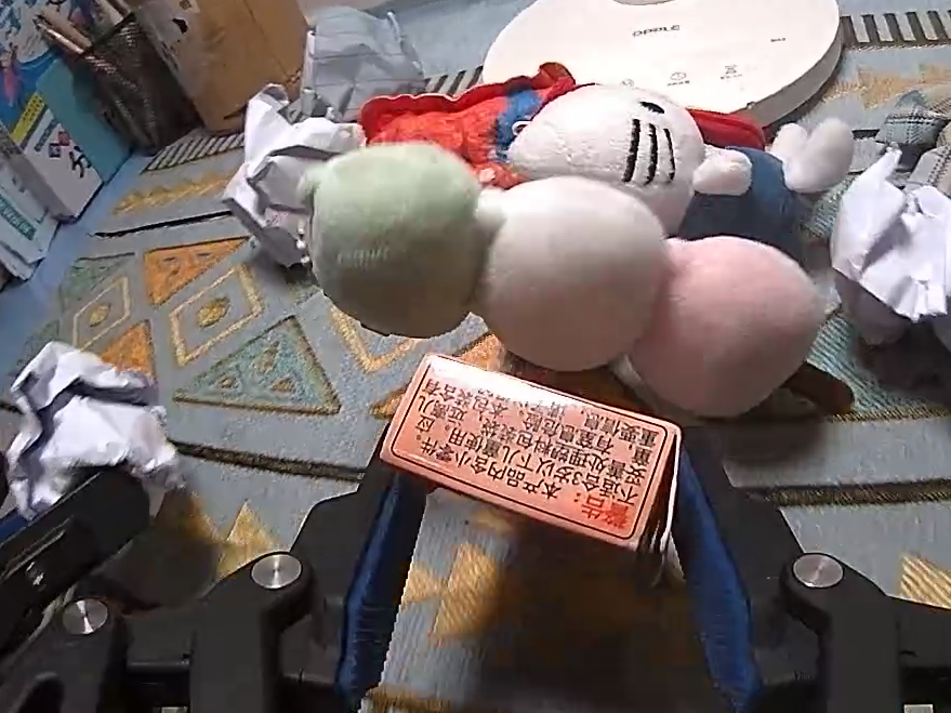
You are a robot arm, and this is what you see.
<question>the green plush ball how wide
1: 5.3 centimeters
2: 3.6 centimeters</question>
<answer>2: 3.6 centimeters</answer>
